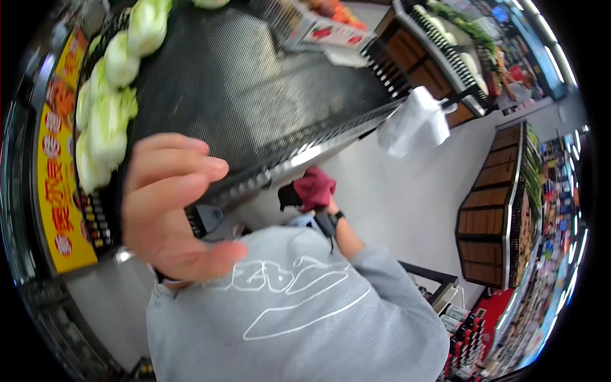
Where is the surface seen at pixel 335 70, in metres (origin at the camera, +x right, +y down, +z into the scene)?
(0.147, -0.397, 0.616)

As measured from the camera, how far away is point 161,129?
444 millimetres

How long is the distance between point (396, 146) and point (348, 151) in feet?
2.568

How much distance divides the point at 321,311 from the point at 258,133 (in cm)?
49.8

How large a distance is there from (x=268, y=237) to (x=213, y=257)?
0.119 m

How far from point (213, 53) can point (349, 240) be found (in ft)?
2.160

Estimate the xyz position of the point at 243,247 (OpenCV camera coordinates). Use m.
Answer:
(-0.093, 0.122, 0.330)

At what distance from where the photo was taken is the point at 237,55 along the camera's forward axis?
49.2cm

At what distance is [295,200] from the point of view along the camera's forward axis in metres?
0.572

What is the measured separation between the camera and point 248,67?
513 millimetres

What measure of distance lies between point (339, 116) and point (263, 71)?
0.298 meters

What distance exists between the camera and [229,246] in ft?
1.076

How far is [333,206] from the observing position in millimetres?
516

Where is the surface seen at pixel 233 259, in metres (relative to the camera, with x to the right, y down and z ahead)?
(-0.103, 0.131, 0.296)

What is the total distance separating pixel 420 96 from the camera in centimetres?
51.6

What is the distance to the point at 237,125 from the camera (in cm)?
53.9

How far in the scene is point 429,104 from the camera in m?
0.499

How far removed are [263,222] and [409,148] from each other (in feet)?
3.384
